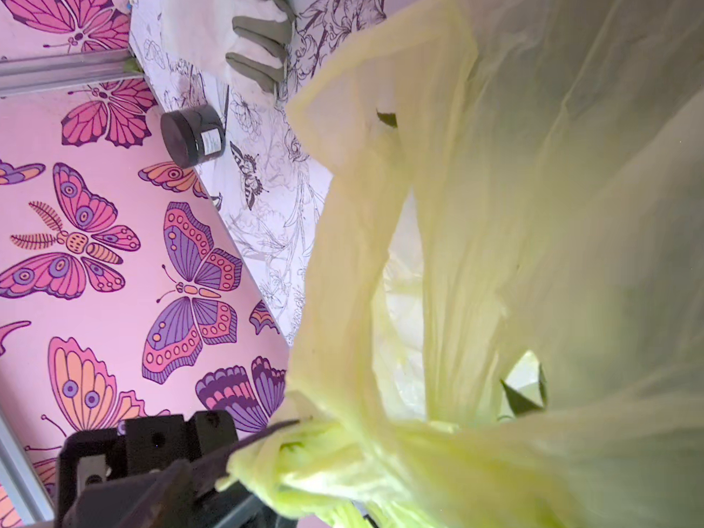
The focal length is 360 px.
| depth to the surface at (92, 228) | 56 cm. |
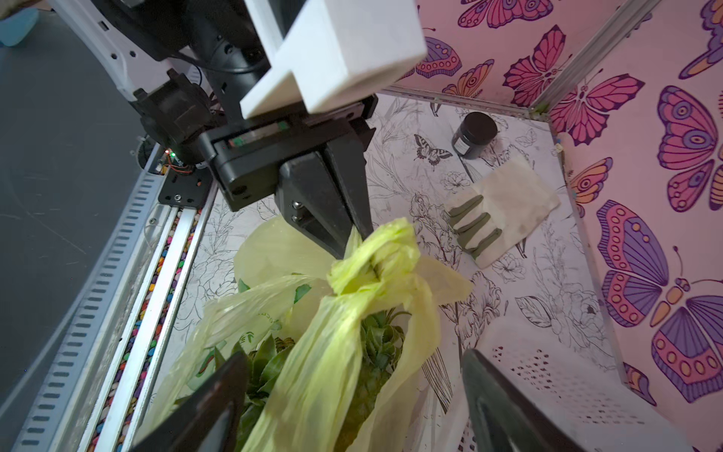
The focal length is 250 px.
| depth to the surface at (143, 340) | 36 cm. |
